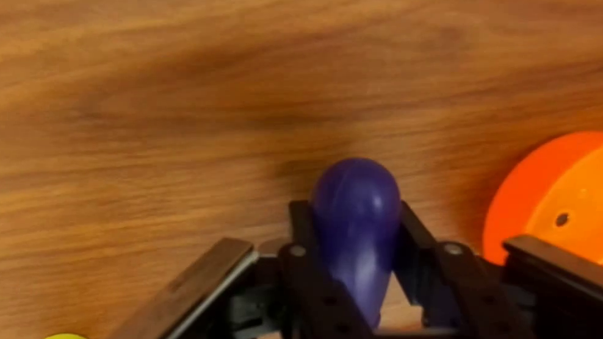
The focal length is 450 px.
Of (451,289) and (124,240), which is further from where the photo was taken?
(124,240)

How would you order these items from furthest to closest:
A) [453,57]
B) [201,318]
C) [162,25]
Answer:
1. [453,57]
2. [162,25]
3. [201,318]

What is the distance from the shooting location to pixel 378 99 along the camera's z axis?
17.3 centimetres

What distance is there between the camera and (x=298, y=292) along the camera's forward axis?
10.3 cm

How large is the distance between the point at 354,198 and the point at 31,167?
0.389 ft

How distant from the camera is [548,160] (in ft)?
0.559

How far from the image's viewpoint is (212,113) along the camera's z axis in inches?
6.46

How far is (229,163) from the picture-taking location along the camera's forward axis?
0.173m

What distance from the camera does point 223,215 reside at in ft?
0.595

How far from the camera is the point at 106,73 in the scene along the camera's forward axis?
152 mm

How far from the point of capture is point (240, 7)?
5.97 inches

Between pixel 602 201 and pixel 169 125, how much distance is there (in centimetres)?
18.3

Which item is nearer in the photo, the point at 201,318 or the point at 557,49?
the point at 201,318

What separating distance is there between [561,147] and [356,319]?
0.415 ft

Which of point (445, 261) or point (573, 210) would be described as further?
point (573, 210)

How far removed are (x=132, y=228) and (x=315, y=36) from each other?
4.07 inches

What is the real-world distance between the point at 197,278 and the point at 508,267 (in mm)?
82

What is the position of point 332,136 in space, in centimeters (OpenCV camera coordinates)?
(1.2, -1.3, 17.6)

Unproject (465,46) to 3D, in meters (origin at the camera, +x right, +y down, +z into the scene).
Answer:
(0.060, -0.045, 0.170)

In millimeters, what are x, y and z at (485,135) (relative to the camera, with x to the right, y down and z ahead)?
(74, -14, 187)

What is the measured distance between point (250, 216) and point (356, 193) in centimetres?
5.5

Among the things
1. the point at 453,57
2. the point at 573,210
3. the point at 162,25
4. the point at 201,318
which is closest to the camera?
the point at 201,318

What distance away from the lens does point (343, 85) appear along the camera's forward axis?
0.552 feet
